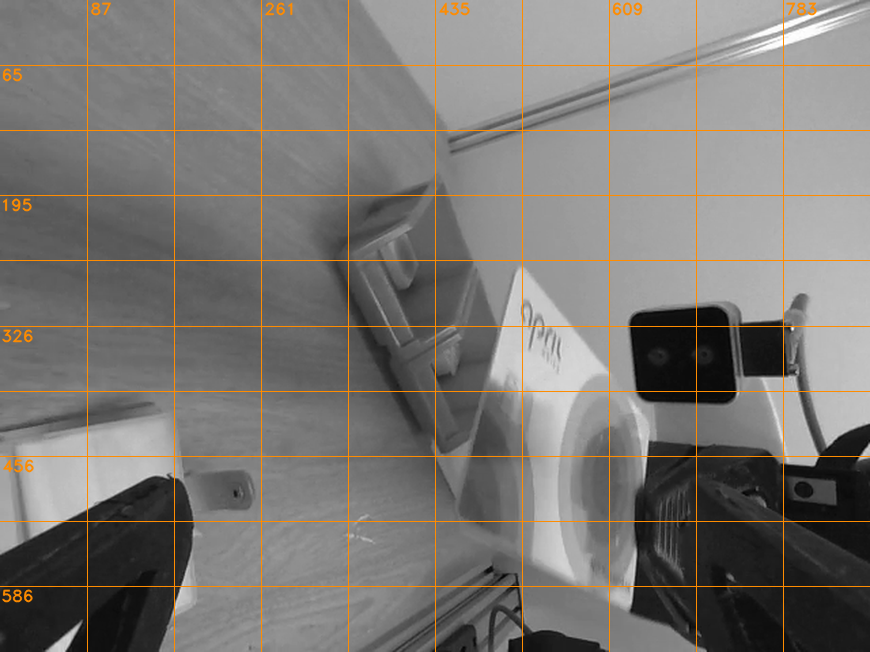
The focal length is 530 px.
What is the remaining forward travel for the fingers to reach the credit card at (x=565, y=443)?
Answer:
Roughly 1.0 in.
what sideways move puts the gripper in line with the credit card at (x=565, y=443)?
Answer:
Roughly 1.1 in to the right.
